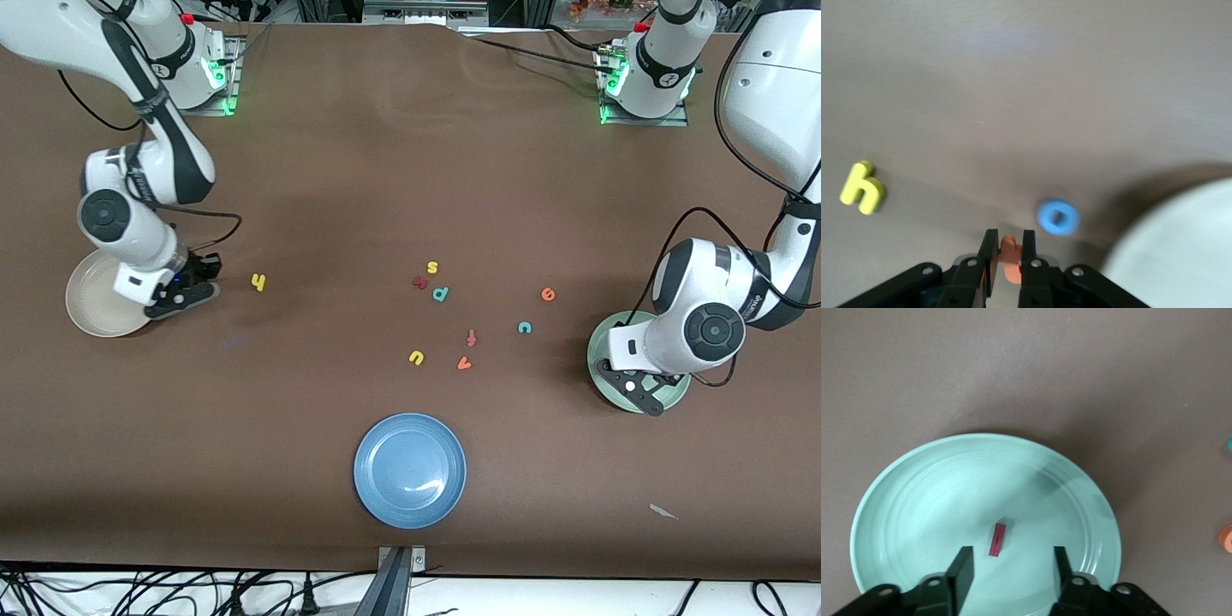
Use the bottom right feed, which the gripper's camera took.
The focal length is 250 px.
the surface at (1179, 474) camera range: 19.8 centimetres
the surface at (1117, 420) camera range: 18.6 centimetres
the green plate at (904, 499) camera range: 18.4 centimetres
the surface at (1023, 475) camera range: 18.2 centimetres
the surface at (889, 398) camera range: 17.6 centimetres
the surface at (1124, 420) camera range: 18.6 centimetres
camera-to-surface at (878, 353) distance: 16.9 centimetres
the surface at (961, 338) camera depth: 16.9 centimetres
